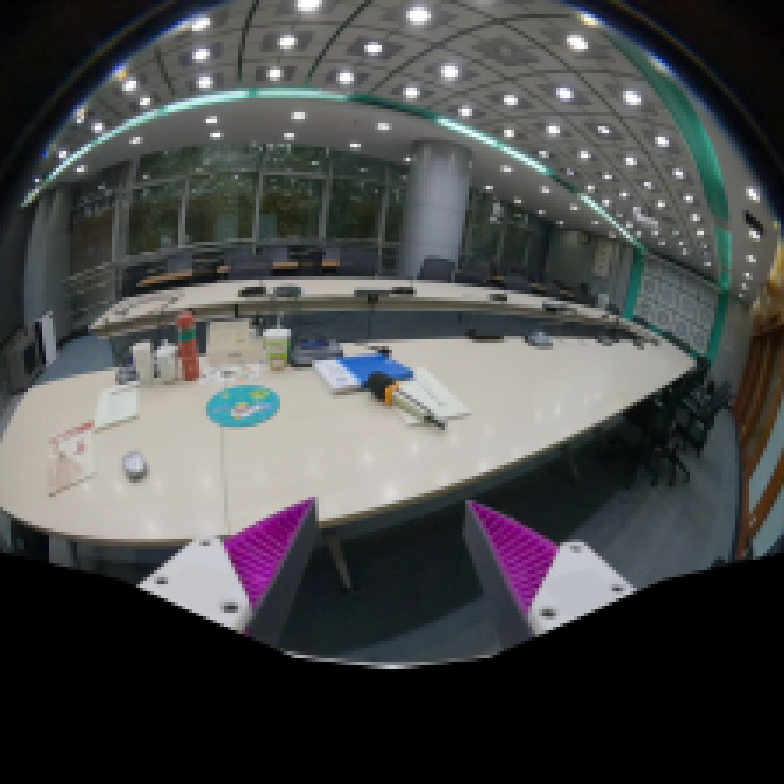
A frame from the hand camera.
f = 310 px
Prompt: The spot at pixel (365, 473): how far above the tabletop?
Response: approximately 0.0 inches

